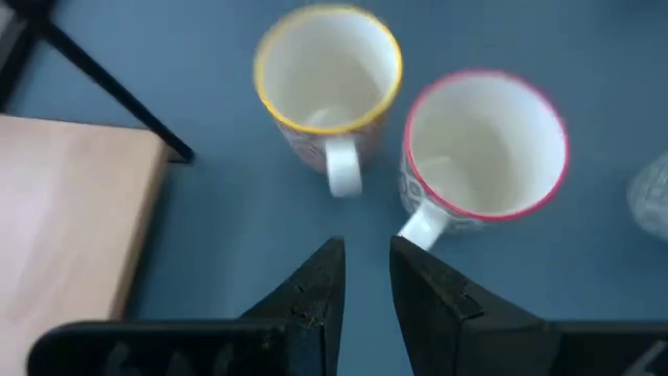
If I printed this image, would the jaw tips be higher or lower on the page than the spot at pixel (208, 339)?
higher
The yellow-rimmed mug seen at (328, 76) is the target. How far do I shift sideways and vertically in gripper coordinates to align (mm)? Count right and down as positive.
[-16, -50]
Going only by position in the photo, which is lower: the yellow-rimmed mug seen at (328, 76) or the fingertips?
the fingertips
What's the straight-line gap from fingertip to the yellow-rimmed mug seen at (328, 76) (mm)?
153
